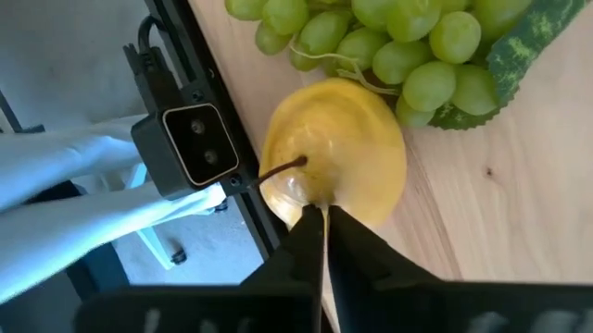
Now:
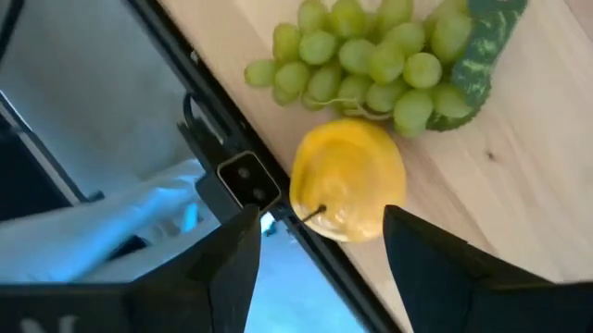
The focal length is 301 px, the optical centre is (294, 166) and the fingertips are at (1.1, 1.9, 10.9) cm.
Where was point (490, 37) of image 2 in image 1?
[551, 15]
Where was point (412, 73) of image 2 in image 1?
[444, 36]
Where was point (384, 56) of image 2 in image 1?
[415, 1]
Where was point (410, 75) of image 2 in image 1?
[441, 38]
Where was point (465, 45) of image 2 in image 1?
[519, 17]
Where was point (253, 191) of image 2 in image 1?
[204, 152]
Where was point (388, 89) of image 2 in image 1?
[405, 54]
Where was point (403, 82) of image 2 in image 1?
[427, 48]
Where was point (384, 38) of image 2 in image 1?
out of view
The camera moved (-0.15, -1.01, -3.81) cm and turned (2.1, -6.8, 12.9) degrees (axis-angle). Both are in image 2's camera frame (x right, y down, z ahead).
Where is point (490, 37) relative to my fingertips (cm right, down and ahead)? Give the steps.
In image 1: (551, 15)
Lens distortion: small
Without the rotation = (551, 15) rotated by (-2.1, 6.8, -12.9) degrees = (568, -49)
Disparity in y = -49 - 37 = -86 px
Pixels from centre = -49 - 166 = -215 px
Depth = (focal length × move down - pixels from centre × move ahead) / disparity = (301 × (-1.01) - (-215) × (-3.81)) / (-86) = (-304.01 - 819.15) / (-86) = -1123.16 / (-86) = 13.1 cm
Right of the camera ≈ 8.7 cm
Down from the camera ≈ -5.7 cm
Offset = (right, down, depth) - fingertips = (8.7, -5.7, 13.1) - (1.1, 1.9, 10.9) = (7.6, -7.6, 2.2) cm
Between the fingers? no
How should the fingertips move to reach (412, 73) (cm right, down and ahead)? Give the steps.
In image 1: (444, 36)
Lens distortion: small
Without the rotation = (444, 36) rotated by (-2.1, 6.8, -12.9) degrees = (454, 6)
Disparity in y = 6 - 73 = -67 px
Pixels from centre = 6 - 166 = -160 px
Depth = (focal length × move down - pixels from centre × move ahead) / disparity = (301 × (-1.01) - (-160) × (-3.81)) / (-67) = (-304.01 - 609.6) / (-67) = -913.61 / (-67) = 13.6 cm
Right of the camera = (x - centre x) × depth / focal length = (412 - 294) × 13.6 / 301 = 5.3 cm
Down from the camera = (y - centre y) × depth / focal length = (73 - 166) × 13.6 / 301 = -4.2 cm
Offset = (right, down, depth) - fingertips = (5.3, -4.2, 13.6) - (1.1, 1.9, 10.9) = (4.2, -6.1, 2.7) cm
Between the fingers? no
